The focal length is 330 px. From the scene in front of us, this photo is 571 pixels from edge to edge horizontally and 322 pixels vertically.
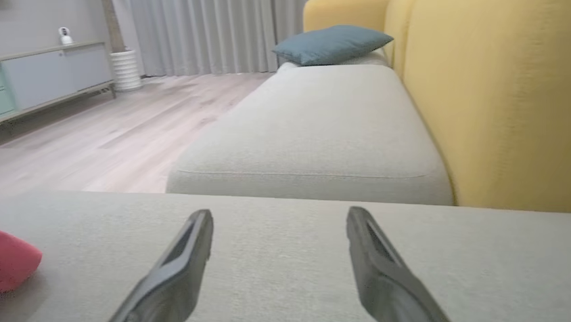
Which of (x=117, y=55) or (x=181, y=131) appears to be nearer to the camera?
(x=181, y=131)

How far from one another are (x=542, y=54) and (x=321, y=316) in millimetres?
423

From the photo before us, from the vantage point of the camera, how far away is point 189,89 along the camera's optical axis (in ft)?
10.61

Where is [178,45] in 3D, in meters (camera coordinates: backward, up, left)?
(-3.913, 1.321, 1.226)

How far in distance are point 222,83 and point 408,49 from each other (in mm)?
2302

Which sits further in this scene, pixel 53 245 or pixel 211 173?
pixel 211 173

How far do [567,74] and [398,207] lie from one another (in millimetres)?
262

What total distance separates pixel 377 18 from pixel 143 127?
6.090 ft

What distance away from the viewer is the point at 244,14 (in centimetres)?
364.0

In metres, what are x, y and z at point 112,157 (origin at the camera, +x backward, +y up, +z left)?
(-1.680, 0.017, 0.884)

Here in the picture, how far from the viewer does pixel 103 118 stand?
2.43 metres

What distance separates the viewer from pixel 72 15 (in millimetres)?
2992

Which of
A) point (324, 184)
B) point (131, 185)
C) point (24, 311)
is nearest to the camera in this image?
point (24, 311)

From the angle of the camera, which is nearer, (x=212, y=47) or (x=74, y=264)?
(x=74, y=264)

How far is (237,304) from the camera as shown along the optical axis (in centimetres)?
26.8

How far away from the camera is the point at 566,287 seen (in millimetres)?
269

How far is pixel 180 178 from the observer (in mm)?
663

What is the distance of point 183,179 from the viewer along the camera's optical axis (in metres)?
0.66

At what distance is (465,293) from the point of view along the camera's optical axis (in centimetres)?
26.7

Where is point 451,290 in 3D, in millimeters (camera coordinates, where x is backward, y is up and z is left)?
(-270, -107, -138)

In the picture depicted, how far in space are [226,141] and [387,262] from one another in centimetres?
66.0

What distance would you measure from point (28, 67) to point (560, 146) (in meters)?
2.81

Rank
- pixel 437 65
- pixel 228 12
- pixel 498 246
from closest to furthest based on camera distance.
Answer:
pixel 498 246, pixel 437 65, pixel 228 12
